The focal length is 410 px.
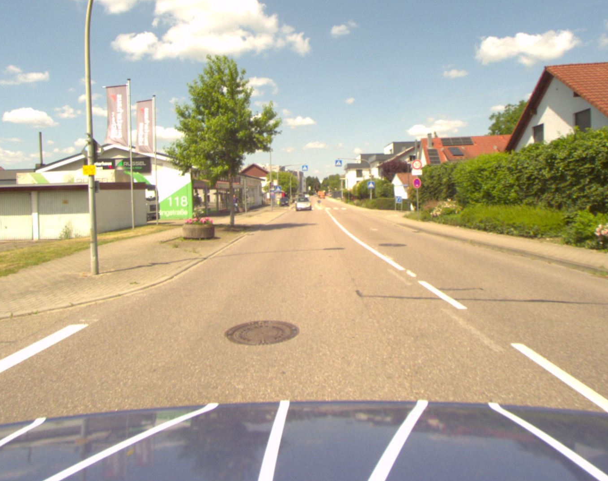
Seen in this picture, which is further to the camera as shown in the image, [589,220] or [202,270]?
[589,220]

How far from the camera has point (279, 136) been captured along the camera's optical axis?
65.4ft

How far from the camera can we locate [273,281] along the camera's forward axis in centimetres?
823

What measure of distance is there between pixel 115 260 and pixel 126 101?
10568 mm

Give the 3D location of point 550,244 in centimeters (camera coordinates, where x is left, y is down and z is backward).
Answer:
(-703, 8, -1213)

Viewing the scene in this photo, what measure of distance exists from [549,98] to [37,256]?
2497 cm

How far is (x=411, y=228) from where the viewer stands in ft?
64.6

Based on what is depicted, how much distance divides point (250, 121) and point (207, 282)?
12.2 meters

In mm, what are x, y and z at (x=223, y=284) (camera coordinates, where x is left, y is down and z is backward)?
(1635, 852, -8162)

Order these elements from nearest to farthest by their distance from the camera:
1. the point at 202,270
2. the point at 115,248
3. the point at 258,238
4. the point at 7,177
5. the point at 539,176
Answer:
1. the point at 202,270
2. the point at 115,248
3. the point at 539,176
4. the point at 258,238
5. the point at 7,177

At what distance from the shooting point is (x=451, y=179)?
2201 centimetres

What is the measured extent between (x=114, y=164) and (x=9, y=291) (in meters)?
26.1

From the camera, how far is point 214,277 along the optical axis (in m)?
8.86

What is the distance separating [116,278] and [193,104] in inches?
443

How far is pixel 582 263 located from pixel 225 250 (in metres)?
9.58

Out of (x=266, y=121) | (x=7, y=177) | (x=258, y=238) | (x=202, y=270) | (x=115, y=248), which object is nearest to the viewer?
(x=202, y=270)

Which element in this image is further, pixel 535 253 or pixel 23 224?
pixel 23 224

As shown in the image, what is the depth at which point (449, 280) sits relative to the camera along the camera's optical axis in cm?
810

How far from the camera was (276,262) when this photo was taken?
10.6 m

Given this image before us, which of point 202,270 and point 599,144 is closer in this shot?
point 202,270

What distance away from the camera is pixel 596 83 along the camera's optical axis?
62.6ft

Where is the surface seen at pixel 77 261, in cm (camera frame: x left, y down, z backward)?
(622, 55, -1091)

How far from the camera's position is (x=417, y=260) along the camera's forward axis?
34.1 ft
